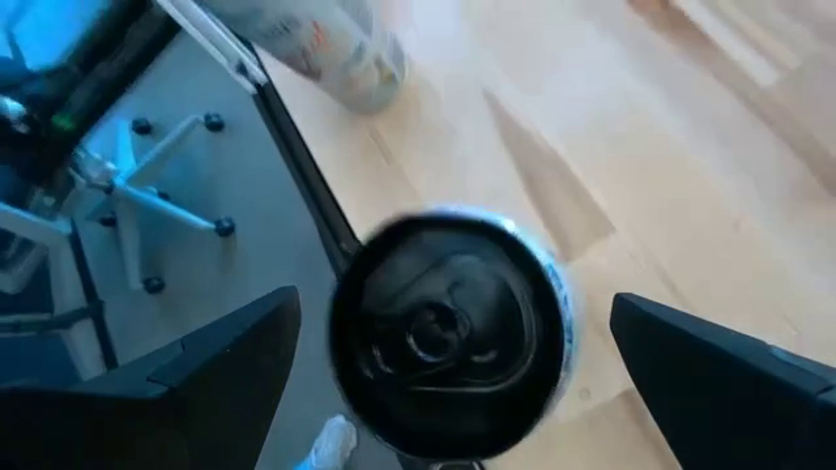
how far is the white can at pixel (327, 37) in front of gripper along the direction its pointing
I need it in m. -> approximately 0.142 meters
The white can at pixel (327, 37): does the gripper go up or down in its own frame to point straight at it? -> up
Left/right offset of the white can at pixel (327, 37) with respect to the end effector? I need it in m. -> left: 0.061 meters
